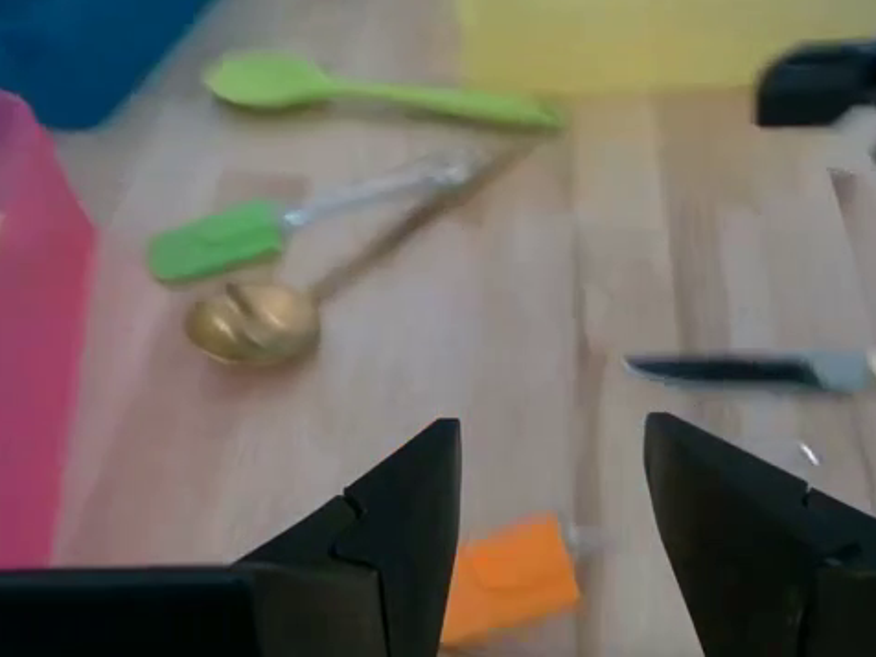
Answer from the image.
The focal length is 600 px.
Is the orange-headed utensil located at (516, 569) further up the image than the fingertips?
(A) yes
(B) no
(B)
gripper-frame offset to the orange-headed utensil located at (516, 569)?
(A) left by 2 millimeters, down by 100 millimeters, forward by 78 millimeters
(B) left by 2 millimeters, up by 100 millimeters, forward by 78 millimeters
(A)
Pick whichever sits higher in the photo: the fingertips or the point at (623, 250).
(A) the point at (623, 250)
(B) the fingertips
(A)
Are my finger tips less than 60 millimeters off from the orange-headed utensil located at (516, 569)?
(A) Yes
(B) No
(B)
